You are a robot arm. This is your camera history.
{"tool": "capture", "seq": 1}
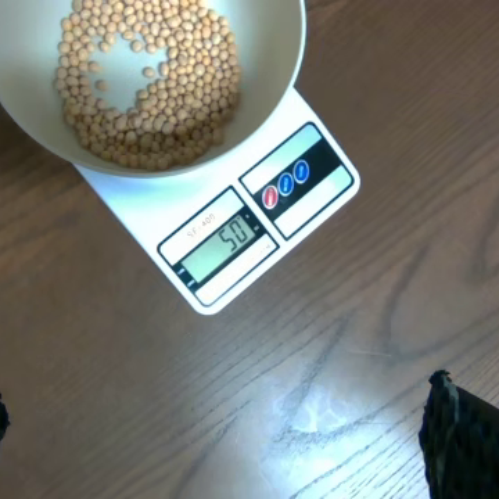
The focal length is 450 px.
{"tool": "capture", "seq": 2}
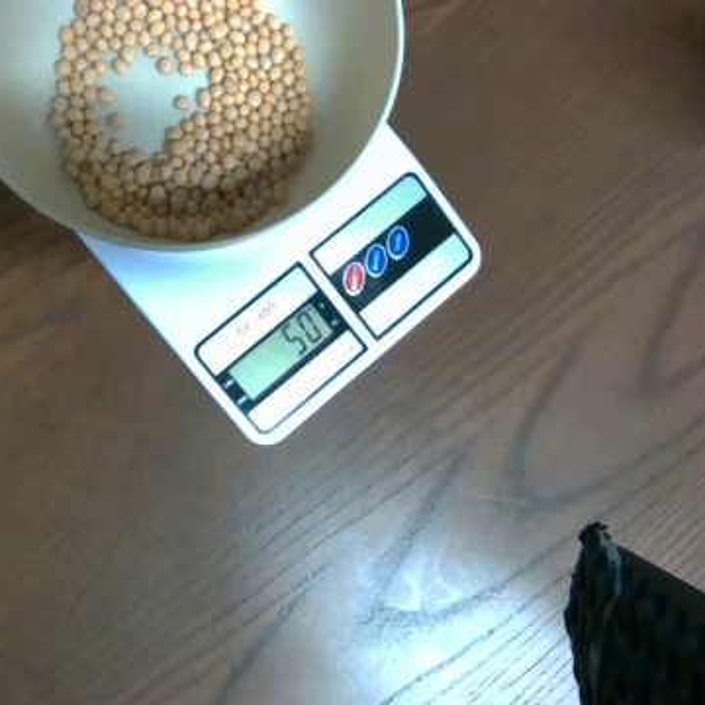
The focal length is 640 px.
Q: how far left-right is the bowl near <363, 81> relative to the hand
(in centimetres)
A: right: 3.4 cm
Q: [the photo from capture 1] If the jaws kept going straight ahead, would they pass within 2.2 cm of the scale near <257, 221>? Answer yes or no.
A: no
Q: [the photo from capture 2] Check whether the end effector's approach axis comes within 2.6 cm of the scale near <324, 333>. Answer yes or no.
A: no
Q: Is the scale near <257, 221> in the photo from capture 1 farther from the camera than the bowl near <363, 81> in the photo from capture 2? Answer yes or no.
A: yes
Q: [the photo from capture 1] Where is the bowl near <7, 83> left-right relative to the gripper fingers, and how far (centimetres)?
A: left: 10.7 cm
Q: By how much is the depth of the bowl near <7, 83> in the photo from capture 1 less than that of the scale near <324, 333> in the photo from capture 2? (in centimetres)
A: 8.3 cm
